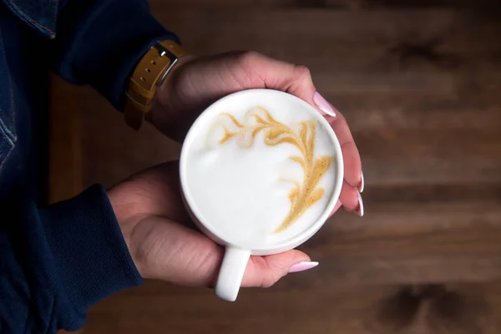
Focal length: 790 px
quick check: the white ceramic cup or the wristwatch closer to cam?
[A] the wristwatch [B] the white ceramic cup

B

How far back from the lens is pixel (23, 266)?
[A] 457 mm [B] 215 mm

A

Where along the depth axis is pixel (310, 152), counting from the camera?
[A] 459 mm [B] 160 mm [C] 271 mm

A

How far into the scene is pixel (103, 229), counting from the camera?
[A] 471 mm [B] 317 mm

A

